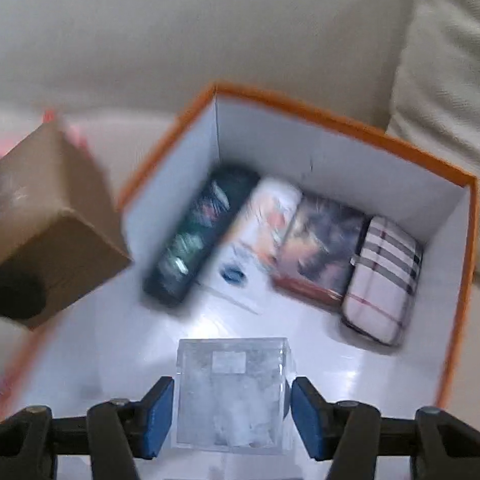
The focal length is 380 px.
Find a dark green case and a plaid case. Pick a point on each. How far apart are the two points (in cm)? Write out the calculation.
Dark green case: at (201, 237), depth ≈ 31.1 cm
Plaid case: at (384, 278), depth ≈ 29.9 cm
Difference in the image plane ≈ 15.5 cm
Depth difference = 31.1 − 29.9 = 1.2 cm
Straight-line distance = √(difference in the image plane² + depth difference²) = √(15.5² + 1.2²) = 15.5 cm
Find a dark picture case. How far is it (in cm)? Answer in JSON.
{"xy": [318, 252], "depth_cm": 30.9}
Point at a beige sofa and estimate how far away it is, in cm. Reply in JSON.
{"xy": [89, 29], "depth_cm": 37.7}
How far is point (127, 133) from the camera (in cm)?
42.5
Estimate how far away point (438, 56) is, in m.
0.24
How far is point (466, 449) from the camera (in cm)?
6.9
